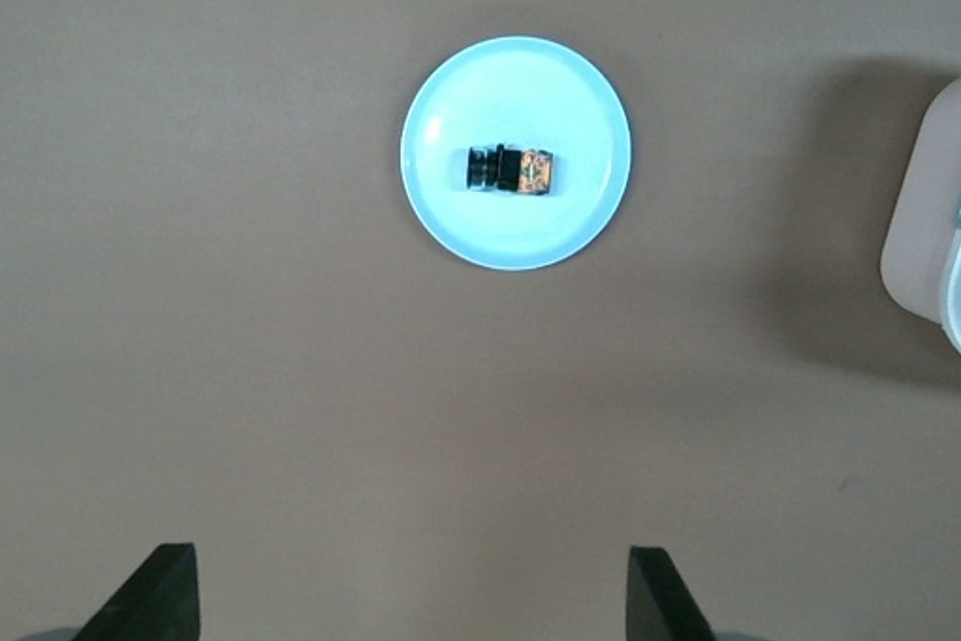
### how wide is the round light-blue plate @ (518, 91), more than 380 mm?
no

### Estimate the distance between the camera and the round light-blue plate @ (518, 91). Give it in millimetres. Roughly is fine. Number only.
589

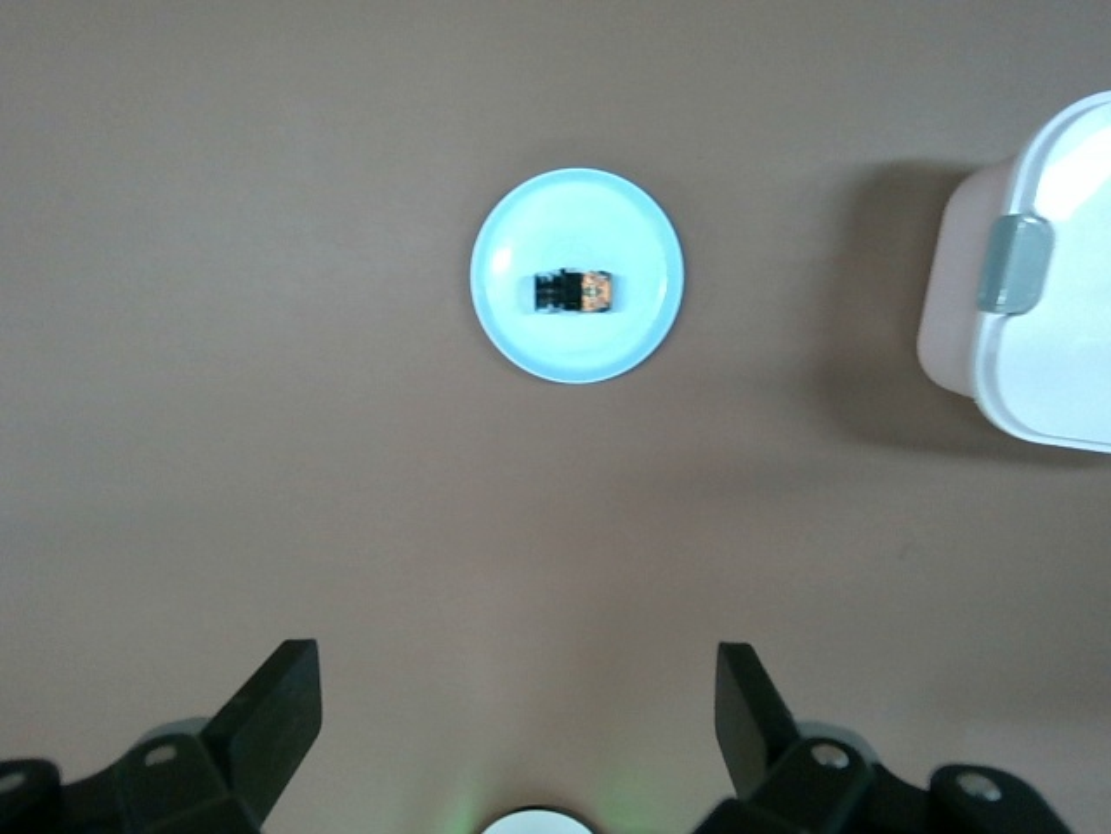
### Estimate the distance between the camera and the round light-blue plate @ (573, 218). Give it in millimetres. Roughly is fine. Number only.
592

